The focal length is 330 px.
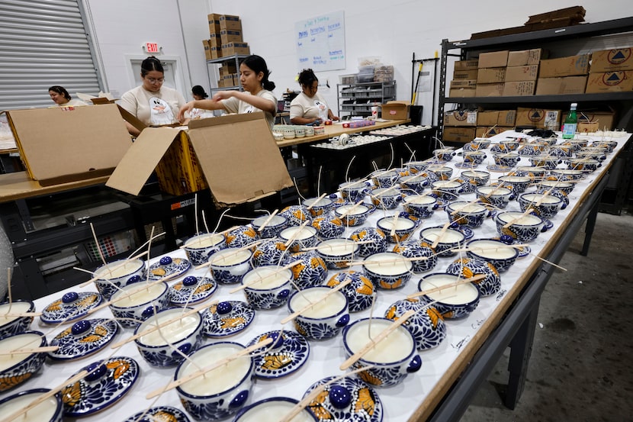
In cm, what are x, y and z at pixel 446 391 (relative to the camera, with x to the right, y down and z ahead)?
(25, 34, 62)

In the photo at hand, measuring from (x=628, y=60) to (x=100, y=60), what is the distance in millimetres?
7263

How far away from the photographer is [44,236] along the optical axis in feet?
5.51

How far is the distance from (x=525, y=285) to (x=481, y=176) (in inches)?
28.3

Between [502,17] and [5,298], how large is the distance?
4966mm

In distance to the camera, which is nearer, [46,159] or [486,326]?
[486,326]

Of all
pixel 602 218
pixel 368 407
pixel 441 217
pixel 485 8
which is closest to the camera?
pixel 368 407

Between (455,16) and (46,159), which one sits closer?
(46,159)

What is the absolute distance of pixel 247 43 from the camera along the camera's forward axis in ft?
22.7

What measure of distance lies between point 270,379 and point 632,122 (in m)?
4.43

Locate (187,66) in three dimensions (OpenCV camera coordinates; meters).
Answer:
(-2.75, -3.08, 7.04)

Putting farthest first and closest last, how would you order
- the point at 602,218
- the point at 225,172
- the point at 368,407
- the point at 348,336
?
the point at 602,218 > the point at 225,172 > the point at 348,336 > the point at 368,407

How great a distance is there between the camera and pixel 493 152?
6.93 ft

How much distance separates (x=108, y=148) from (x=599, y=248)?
11.7 ft

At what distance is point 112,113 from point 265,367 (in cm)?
186

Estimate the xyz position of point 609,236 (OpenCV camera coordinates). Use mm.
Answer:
(2485, 220, 2787)

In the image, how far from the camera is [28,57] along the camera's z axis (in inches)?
203

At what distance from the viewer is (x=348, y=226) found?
1.17m

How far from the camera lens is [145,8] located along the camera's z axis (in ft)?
20.2

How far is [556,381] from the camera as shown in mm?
1521

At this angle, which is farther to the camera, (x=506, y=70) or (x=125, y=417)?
(x=506, y=70)

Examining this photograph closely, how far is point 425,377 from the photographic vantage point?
1.95 ft

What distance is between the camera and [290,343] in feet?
2.11
